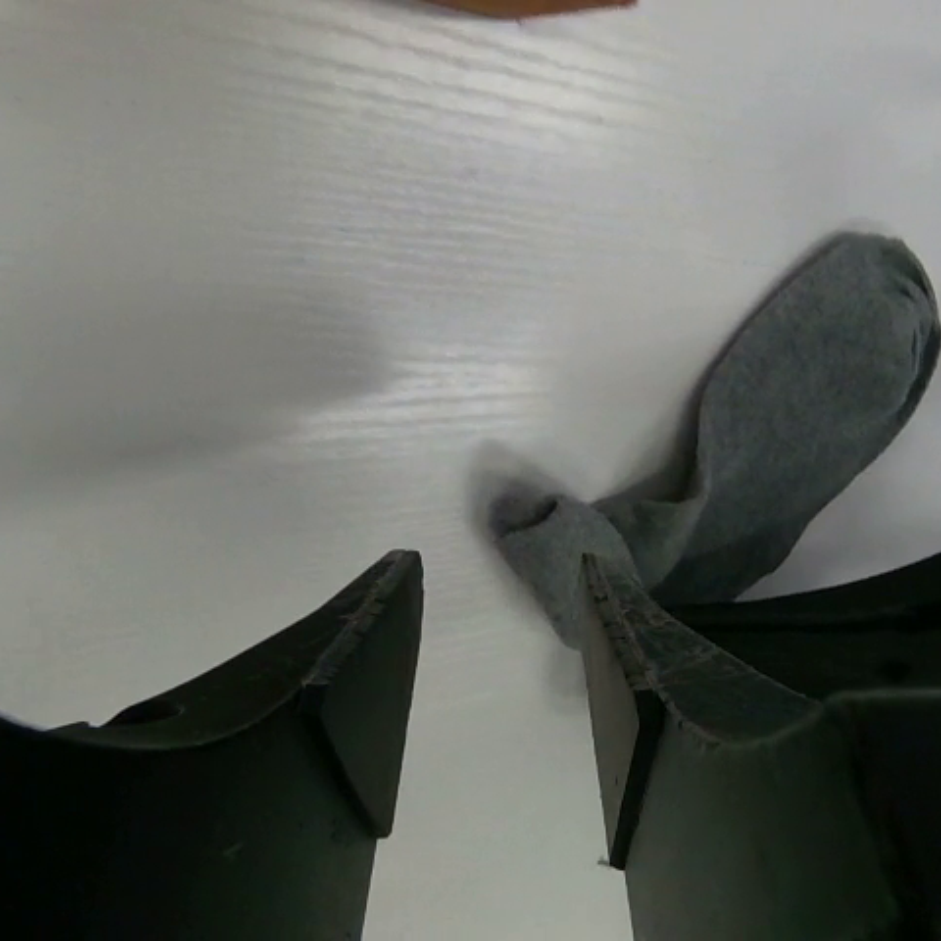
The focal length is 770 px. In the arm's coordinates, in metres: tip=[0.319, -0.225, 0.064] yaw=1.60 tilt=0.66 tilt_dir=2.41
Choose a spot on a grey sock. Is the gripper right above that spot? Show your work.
Grey sock: pixel (822, 377)
Spot straight below the gripper: (404, 468)
Error right in the picture ≈ 0.136 m
Error up in the picture ≈ 0.005 m
Picture right, in the arm's axes = (cos(yaw), sin(yaw)) = (cos(1.60), sin(1.60)) = (-0.029, 1.000)
Picture up, in the arm's axes = (-sin(yaw), cos(yaw)) = (-1.000, -0.029)
Move = error right × picture right + error up × picture up = 0.136 × (-0.029, 1.000) + 0.005 × (-1.000, -0.029) = (-0.009, 0.136) m
Goal = tip + move = (0.319, -0.225) + (-0.009, 0.136) = (0.310, -0.089) m
Distance to move = √((-0.009)² + 0.136²) = 0.136 m
Lined up (within 0.02 m)? 0.136 ≥ 0.02, so no
